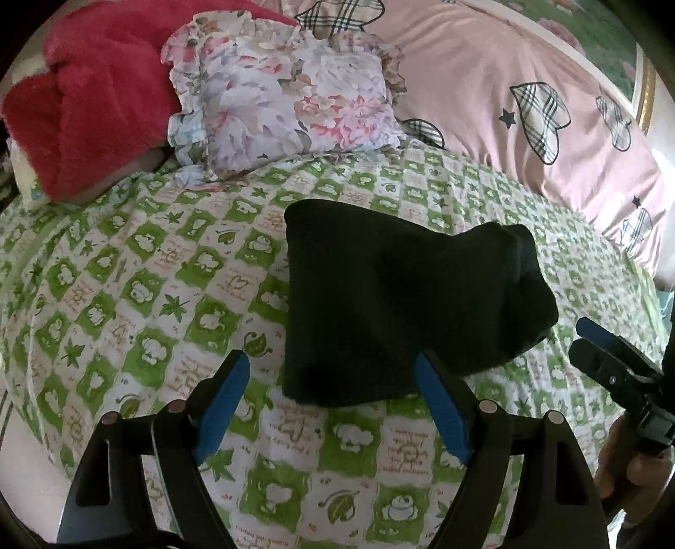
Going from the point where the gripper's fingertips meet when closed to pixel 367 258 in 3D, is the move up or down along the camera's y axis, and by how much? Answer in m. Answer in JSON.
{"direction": "up", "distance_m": 0.053}

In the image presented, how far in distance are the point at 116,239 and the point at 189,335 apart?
0.171 metres

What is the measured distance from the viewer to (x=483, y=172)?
0.460 meters

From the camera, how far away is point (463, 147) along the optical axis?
485mm

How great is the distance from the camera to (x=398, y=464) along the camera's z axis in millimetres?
144

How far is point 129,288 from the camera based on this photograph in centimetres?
18.9

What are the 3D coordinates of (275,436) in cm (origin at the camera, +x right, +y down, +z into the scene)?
(-3.8, 10.2, 14.7)

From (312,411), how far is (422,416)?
0.274 ft

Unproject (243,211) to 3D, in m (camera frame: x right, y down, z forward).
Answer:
(-0.107, -0.085, 0.291)

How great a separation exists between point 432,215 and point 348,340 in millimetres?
273

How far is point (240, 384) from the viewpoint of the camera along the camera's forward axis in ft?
0.323

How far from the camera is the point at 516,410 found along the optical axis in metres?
0.170

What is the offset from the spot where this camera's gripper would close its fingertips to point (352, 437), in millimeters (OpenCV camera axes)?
(14, 72, 26)

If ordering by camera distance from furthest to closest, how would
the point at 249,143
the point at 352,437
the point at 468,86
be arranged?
1. the point at 468,86
2. the point at 249,143
3. the point at 352,437

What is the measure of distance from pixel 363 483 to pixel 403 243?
7.16 inches

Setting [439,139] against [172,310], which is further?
[439,139]

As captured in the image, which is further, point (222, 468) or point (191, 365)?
point (191, 365)

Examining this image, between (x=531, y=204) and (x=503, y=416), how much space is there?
600 mm

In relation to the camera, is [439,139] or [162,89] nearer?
[162,89]

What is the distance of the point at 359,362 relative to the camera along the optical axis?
15.4 centimetres

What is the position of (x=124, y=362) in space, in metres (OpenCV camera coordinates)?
(-0.163, 0.063, 0.149)

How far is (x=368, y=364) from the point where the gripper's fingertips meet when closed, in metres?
0.037

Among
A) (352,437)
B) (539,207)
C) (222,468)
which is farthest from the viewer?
(539,207)

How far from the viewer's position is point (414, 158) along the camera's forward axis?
45.5cm

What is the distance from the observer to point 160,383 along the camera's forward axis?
0.149 metres

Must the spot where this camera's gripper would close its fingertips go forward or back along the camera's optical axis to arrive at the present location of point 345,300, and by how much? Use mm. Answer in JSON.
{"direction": "forward", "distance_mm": 39}

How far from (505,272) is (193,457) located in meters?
0.244
